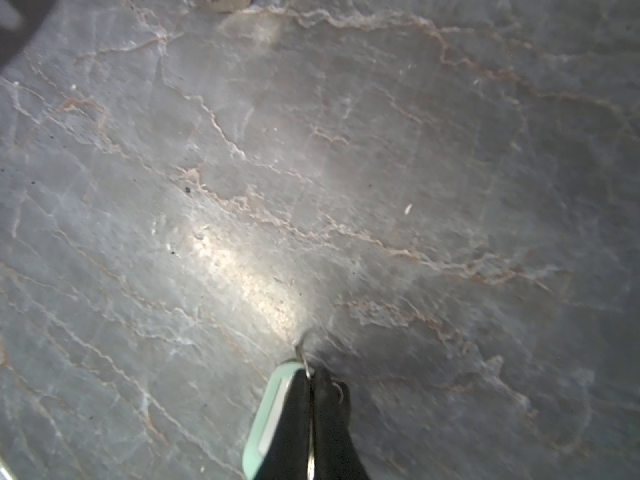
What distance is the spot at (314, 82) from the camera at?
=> 96 mm
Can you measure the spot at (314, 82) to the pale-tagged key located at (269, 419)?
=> 100 mm
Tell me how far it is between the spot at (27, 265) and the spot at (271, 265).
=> 123 mm
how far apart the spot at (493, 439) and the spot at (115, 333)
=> 152 mm
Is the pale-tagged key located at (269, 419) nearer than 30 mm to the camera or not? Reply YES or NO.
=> NO
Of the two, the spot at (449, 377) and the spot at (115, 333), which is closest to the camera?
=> the spot at (449, 377)
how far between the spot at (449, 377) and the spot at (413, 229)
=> 49 mm
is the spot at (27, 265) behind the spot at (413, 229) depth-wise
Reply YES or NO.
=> YES
